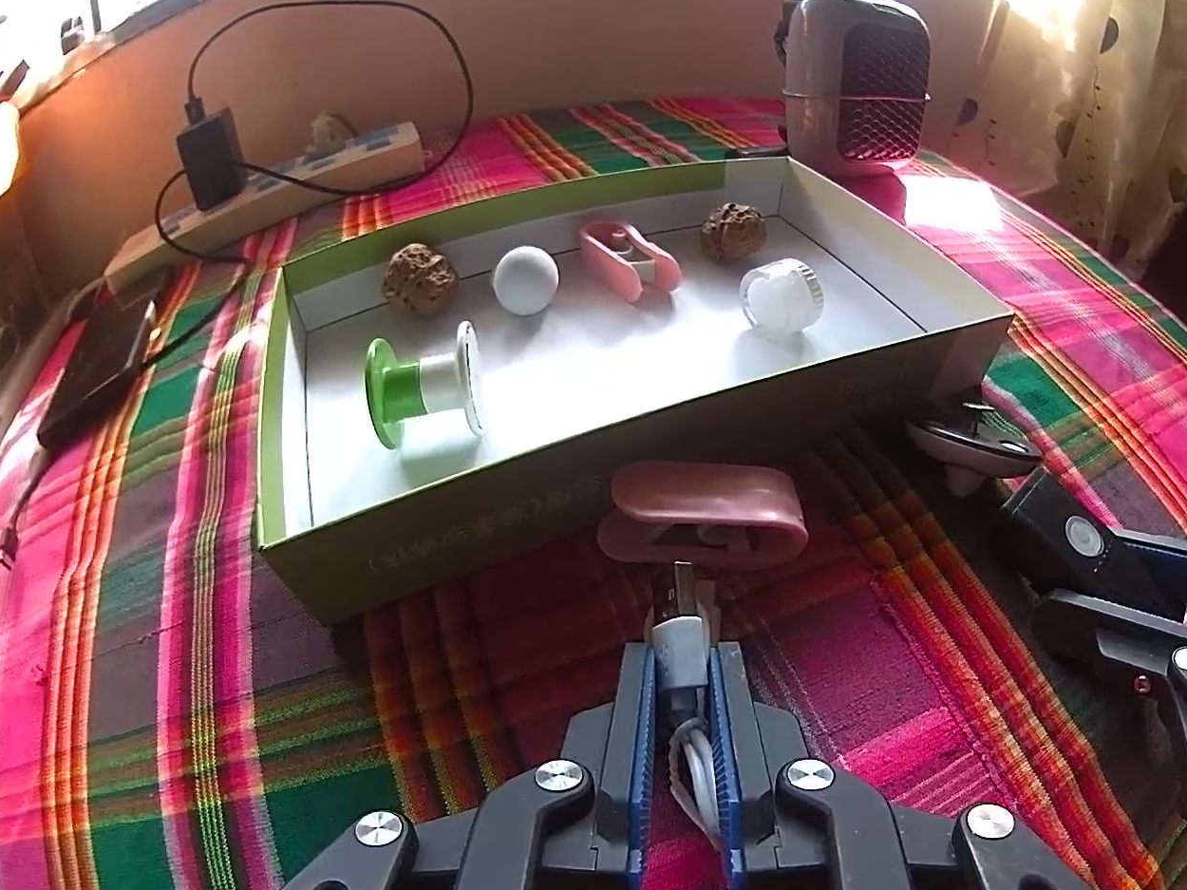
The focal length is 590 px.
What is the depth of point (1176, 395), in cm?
22.5
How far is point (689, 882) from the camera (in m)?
0.103
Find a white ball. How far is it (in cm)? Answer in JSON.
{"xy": [527, 271], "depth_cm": 19.6}
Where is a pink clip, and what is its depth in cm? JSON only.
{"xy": [717, 515], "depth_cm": 13.1}
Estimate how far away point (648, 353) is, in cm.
19.9
